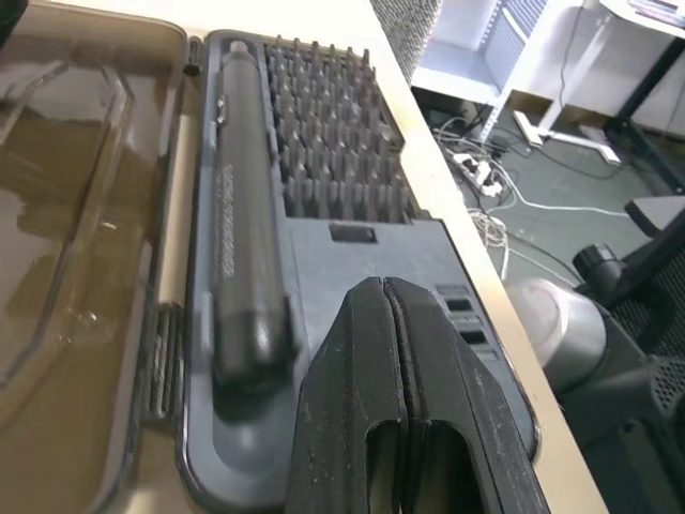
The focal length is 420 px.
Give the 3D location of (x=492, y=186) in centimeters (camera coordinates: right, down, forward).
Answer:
(50.3, -24.1, 140.8)

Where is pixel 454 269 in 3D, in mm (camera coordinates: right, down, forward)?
(35, 3, 132)

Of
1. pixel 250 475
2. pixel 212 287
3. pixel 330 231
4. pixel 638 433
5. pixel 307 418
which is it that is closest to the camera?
pixel 307 418

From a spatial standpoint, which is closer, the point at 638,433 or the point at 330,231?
the point at 330,231

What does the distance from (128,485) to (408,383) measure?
6.6cm

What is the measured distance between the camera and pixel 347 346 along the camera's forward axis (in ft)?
0.227

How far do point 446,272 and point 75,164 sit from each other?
4.94 inches

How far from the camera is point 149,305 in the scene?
10.8cm

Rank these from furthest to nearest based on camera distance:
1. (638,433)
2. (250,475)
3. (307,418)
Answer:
(638,433) → (250,475) → (307,418)

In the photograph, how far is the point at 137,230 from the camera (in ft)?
0.418

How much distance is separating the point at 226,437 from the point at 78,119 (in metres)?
0.133

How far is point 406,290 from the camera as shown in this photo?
0.087 metres

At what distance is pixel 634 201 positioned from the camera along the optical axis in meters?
0.508

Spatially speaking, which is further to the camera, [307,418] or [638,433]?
[638,433]

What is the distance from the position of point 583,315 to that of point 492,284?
196mm

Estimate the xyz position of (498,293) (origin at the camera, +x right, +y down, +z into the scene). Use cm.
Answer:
(5.7, 1.3, 15.5)

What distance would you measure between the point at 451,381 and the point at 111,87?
0.181m

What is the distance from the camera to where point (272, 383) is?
0.298 feet

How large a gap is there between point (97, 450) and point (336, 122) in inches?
5.28

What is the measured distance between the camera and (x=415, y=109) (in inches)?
9.24

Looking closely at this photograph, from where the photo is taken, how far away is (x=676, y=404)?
0.752 ft

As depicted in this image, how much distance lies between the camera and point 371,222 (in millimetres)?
140

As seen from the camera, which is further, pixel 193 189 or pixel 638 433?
pixel 638 433
